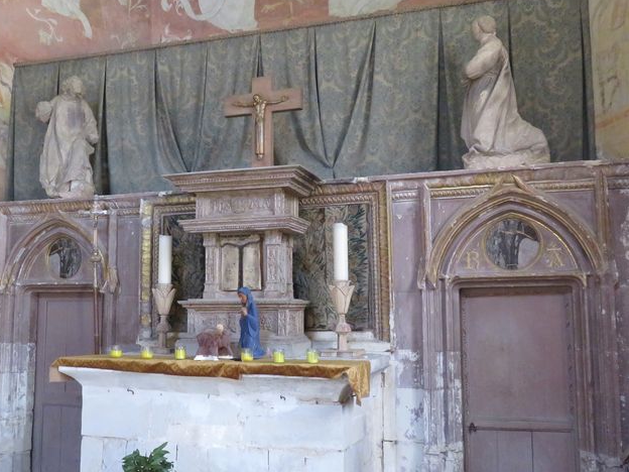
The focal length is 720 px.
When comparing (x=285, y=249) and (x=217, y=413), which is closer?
(x=217, y=413)

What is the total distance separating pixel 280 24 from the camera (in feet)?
32.4

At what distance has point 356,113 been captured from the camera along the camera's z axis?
7091mm

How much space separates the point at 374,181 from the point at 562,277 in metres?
1.75

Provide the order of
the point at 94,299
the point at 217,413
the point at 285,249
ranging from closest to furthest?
the point at 217,413
the point at 285,249
the point at 94,299

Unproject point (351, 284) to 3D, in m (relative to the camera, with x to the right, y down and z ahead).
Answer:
(0.29, 0.40, 5.85)

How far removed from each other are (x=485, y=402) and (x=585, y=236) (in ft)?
5.32

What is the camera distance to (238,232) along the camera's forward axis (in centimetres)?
609

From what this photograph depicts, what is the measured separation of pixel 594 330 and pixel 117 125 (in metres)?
5.23

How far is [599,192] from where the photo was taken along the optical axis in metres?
5.86

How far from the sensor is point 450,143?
22.6 ft

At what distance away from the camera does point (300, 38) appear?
7438mm

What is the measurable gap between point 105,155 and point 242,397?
3.99 m

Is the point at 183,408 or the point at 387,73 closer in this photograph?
the point at 183,408

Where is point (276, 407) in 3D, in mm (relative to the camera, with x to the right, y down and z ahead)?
(-265, 1198, 4991)

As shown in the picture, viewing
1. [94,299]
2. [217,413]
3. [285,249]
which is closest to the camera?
[217,413]

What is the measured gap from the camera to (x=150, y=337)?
268 inches

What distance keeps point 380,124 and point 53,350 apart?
4.17 m

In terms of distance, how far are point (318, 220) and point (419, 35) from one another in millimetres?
2085

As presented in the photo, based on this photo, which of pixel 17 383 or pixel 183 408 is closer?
pixel 183 408

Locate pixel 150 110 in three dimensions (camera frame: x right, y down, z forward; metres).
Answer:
(-1.80, -1.38, 7.82)

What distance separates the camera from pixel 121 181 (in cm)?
776

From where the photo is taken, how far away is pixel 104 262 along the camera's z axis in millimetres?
7139
